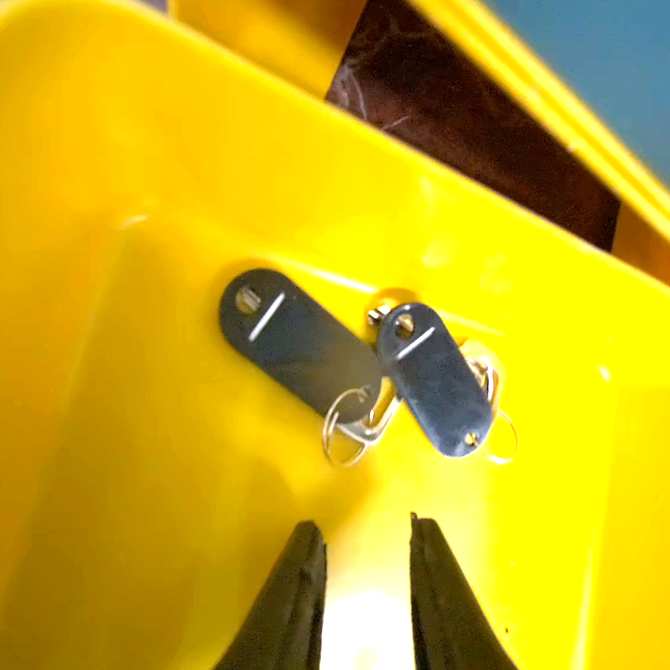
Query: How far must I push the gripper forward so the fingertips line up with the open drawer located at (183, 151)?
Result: 16 mm
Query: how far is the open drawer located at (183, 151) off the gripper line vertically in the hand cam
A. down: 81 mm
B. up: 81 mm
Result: B
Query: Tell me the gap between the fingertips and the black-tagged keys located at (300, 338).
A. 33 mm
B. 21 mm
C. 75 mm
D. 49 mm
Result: D
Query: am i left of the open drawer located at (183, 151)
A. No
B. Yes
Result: A
